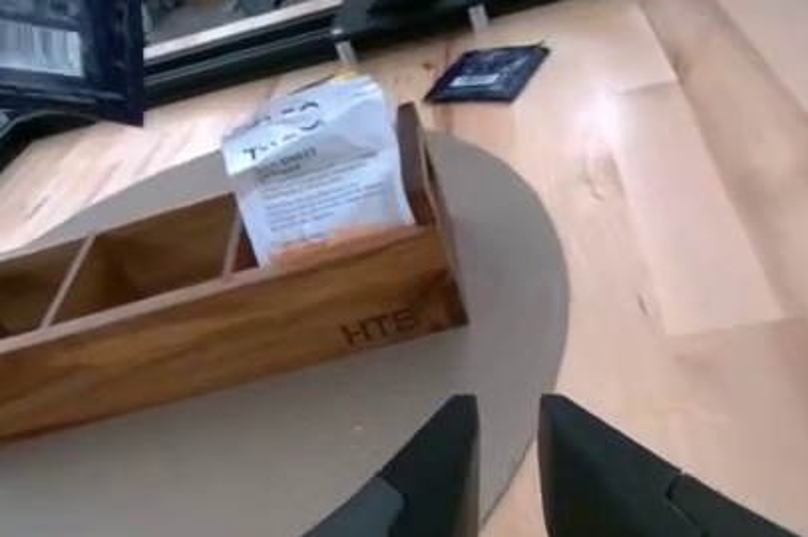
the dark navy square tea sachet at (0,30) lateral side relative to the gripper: left
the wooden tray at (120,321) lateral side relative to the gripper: left
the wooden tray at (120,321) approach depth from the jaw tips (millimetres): 129
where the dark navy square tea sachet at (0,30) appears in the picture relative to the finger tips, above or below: above
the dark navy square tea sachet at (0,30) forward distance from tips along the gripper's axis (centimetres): 10
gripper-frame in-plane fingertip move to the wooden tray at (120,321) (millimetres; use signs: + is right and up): (-135, -29)
